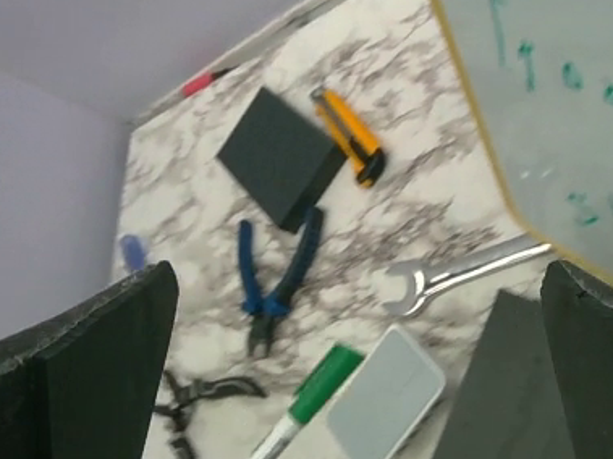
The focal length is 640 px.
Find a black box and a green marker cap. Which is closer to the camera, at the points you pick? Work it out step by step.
Black box: at (277, 155), depth ≈ 65.0 cm
Green marker cap: at (342, 361), depth ≈ 28.0 cm
Comparison: 28.0 < 65.0
Closer: green marker cap
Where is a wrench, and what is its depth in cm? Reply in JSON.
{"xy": [426, 280], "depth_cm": 51.1}
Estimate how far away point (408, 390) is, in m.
0.47
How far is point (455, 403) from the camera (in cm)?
43.7
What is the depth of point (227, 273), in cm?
67.7
